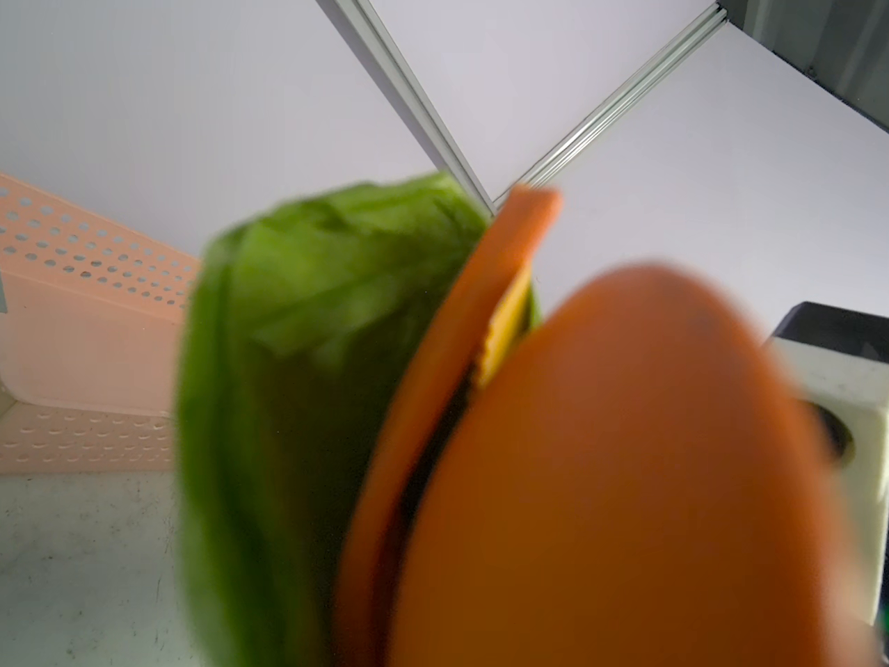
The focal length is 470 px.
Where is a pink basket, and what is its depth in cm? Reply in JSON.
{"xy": [56, 293], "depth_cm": 43.4}
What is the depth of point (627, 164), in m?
0.87
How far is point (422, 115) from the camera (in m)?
0.67
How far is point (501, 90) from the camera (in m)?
0.72
